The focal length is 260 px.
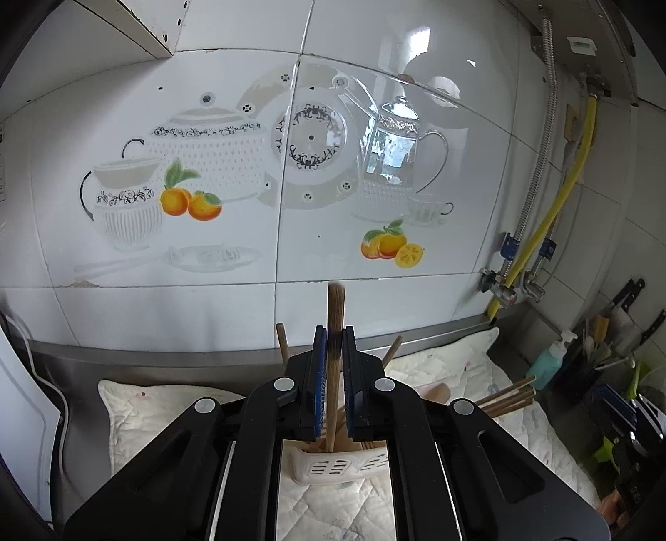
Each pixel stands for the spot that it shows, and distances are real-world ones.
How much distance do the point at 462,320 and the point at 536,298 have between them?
181mm

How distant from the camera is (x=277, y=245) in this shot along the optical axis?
0.893 ft

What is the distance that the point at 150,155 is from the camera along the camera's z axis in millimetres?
179

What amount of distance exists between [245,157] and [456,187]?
268 mm

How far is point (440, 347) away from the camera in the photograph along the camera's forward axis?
0.436 m

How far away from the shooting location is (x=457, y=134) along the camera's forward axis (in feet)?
0.887

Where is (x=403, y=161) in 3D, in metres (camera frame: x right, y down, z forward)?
(0.078, -0.124, 0.270)

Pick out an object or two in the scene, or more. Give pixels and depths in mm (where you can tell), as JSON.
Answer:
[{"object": "wooden chopstick", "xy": [334, 307]}, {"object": "white cable", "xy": [66, 414]}, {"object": "quilted white cloth", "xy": [158, 412], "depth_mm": 277}, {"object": "white slotted utensil holder", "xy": [329, 467], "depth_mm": 224}]

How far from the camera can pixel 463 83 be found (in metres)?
0.235

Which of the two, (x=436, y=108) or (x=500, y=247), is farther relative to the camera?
(x=500, y=247)

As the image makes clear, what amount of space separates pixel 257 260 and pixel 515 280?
0.520 meters

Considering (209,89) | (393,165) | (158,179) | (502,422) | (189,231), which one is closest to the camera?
(209,89)

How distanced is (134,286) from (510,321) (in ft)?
2.446

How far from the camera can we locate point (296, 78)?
0.191 metres

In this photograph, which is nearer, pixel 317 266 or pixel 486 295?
pixel 317 266

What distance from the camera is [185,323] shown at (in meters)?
0.279

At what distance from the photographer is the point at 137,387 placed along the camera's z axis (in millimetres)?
253

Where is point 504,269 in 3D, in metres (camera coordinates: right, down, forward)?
(0.304, 0.002, 0.391)
